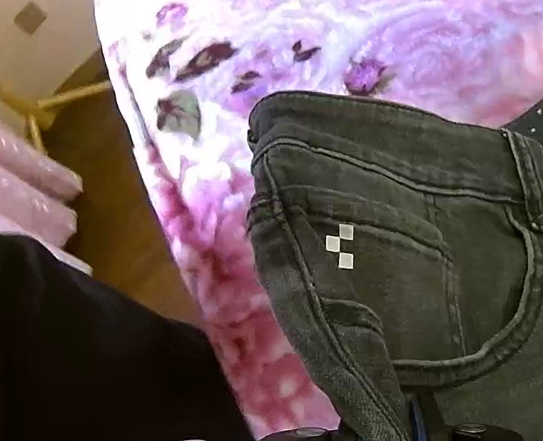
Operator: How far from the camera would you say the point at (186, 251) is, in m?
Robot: 0.342 meters.
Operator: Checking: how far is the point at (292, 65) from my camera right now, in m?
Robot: 0.386 meters.
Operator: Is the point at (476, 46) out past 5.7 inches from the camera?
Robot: Yes.
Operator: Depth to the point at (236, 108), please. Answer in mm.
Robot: 383 millimeters.
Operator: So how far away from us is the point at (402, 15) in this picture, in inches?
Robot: 14.4 inches.
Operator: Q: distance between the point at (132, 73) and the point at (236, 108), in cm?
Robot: 16.9 centimeters.
